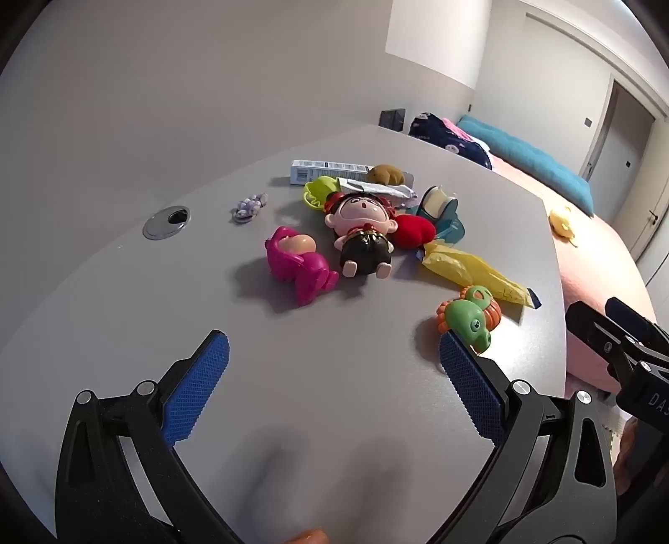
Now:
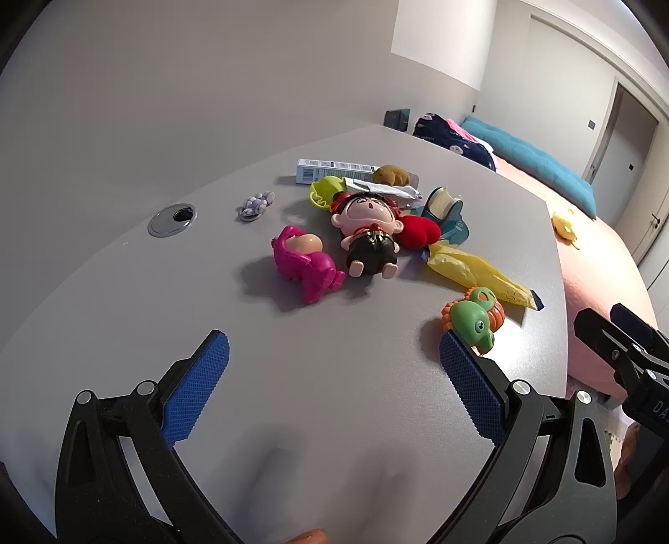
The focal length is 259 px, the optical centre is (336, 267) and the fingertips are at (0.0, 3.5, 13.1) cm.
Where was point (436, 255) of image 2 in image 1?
[431, 254]
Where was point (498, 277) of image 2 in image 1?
[494, 276]
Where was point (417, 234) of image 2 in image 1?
[412, 233]
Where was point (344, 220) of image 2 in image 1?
[337, 220]
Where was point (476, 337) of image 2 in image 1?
[471, 336]
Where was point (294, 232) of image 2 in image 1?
[287, 233]
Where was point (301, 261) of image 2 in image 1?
[294, 262]
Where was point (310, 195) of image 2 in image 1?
[304, 196]
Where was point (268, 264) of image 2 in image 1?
[261, 265]
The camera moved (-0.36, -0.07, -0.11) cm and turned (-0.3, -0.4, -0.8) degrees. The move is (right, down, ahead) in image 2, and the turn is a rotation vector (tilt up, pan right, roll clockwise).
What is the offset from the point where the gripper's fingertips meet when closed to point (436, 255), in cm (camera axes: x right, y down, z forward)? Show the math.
In image 1: (431, 254)
Lens distortion: small
With the camera's turn undone = (431, 254) rotated by (0.3, 0.4, 0.8) degrees = (433, 254)
Shift in x = 433 - 436 = -3 px, too small to triangulate
Depth by eye: about 23.5 cm
Right of the camera: about 9.6 cm
Down from the camera: about -1.2 cm
Offset = (right, down, depth) - fingertips = (9.6, -1.2, 23.5) - (0.0, 3.5, 13.1) = (9.6, -4.7, 10.4) cm
Between the fingers? no
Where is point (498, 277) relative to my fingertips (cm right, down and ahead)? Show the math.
In image 1: (494, 276)
Lens distortion: too large to triangulate
Depth by eye: about 22.4 cm
Right of the camera: about 16.3 cm
Down from the camera: about 1.0 cm
Offset = (right, down, depth) - fingertips = (16.3, 1.0, 22.4) - (0.0, 3.5, 13.1) = (16.3, -2.5, 9.3) cm
Between the fingers? no
